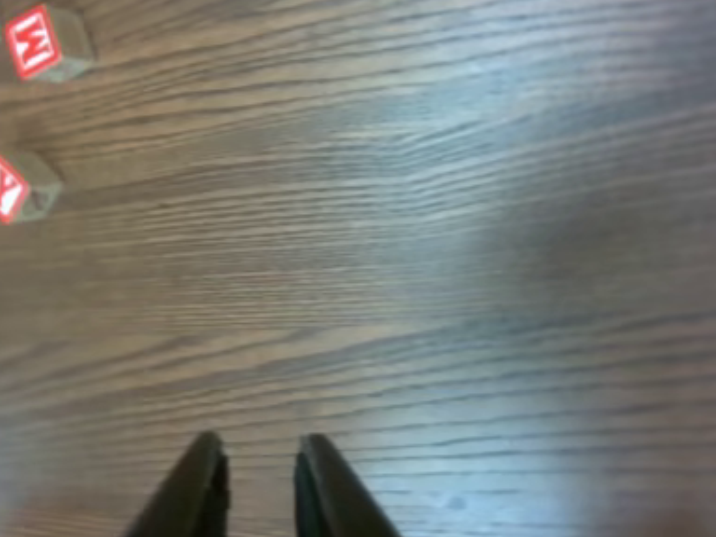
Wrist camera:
Query: Please report the distance between the lens and pixel (532, 250).
Result: It's roughly 28.3 cm from the lens.
Query: How much distance separates the camera from pixel (649, 454)?
Result: About 29.1 cm.
Query: Of pixel (30, 129) and pixel (43, 489), which sits deeper in the scene?
Result: That would be pixel (43, 489).
Query: How much is the distance from pixel (649, 454) to pixel (34, 472)?
Result: I get 36.3 cm.
Query: Do you think pixel (34, 472) or pixel (122, 109) is closer to the camera?
Result: Pixel (122, 109).
Query: Tell me the distance between pixel (122, 109) and pixel (172, 345).
Result: 13.7 cm
Query: Find the depth of pixel (172, 345).
Result: Looks like 33.8 cm.
